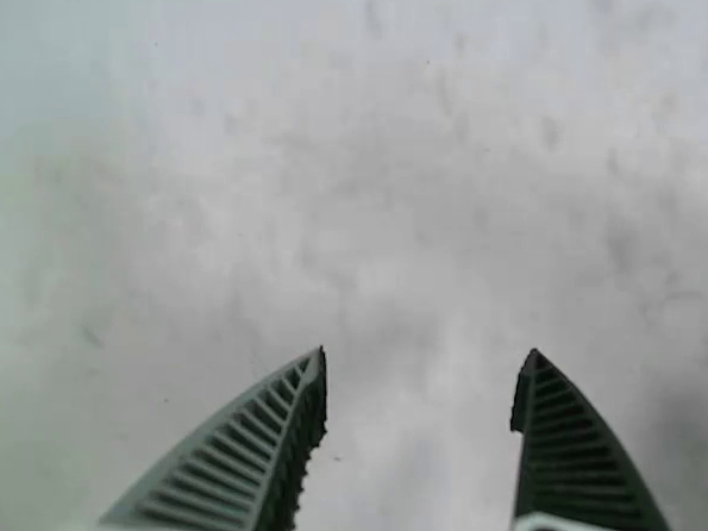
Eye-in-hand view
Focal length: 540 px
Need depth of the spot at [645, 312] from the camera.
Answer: The z-distance from the camera to the spot at [645, 312] is 5.7 inches.
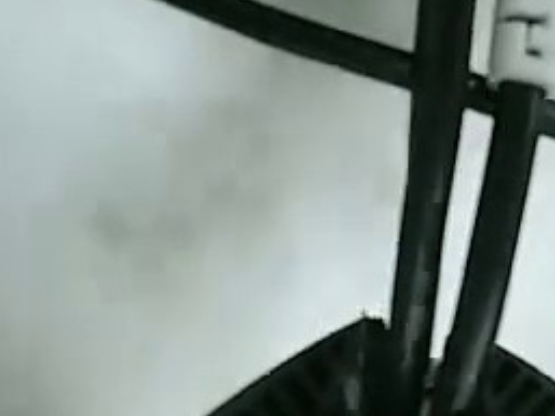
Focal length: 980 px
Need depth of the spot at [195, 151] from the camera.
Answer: The z-distance from the camera to the spot at [195, 151] is 6.3 inches.
